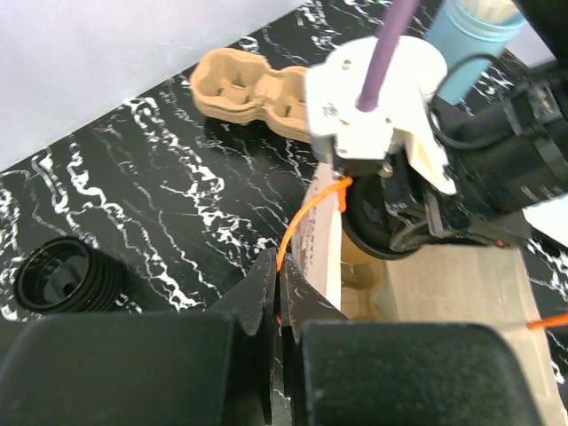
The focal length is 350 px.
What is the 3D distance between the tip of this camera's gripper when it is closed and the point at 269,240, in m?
0.338

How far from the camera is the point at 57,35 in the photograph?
400mm

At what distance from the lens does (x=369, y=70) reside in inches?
4.41

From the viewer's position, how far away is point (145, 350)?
0.033 m

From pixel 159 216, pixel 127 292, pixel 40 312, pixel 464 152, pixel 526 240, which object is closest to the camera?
pixel 464 152

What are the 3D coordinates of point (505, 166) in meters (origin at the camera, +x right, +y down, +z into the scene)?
(0.105, -0.024, 0.163)

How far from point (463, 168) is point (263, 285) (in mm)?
130

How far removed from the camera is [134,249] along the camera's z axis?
18.57 inches

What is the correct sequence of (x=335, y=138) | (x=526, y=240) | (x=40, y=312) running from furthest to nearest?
(x=40, y=312) > (x=526, y=240) > (x=335, y=138)

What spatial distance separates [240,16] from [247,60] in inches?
4.50

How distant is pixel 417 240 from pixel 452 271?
53 millimetres

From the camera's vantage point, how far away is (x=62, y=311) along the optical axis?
367 millimetres

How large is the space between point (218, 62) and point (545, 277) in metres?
0.566

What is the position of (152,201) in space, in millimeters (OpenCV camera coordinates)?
(-191, -21, 495)

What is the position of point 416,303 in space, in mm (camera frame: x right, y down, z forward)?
(127, 84, 332)

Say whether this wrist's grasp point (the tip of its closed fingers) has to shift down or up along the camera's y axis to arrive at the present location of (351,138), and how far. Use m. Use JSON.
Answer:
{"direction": "up", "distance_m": 0.048}

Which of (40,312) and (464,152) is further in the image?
(40,312)

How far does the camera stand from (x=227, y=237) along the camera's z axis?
1.589ft

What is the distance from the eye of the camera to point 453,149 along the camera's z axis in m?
0.176

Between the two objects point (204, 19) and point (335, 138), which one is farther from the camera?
point (204, 19)

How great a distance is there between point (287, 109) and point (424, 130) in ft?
1.310

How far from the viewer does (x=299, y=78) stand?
1.659 ft

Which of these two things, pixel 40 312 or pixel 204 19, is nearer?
pixel 40 312

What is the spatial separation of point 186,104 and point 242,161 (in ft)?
0.448

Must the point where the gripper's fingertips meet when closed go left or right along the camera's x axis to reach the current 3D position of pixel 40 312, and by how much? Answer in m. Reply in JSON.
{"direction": "left", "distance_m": 0.256}

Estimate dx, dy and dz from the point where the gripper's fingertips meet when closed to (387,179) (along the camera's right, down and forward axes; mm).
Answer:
(58, -39, 40)

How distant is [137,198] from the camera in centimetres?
49.6
